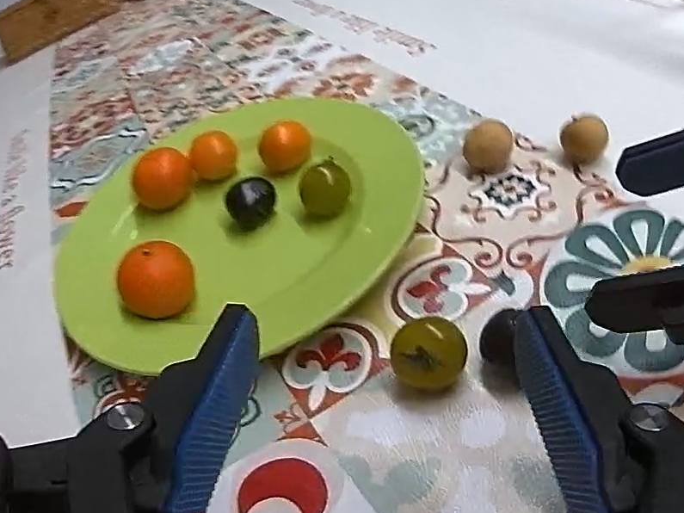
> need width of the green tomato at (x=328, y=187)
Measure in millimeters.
Around 27 mm across.
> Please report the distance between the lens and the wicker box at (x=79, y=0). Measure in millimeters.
825 mm.
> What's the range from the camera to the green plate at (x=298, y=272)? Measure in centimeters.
Somewhere near 25.2 cm.
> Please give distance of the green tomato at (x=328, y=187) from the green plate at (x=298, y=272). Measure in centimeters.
Roughly 4.7 cm in a straight line.
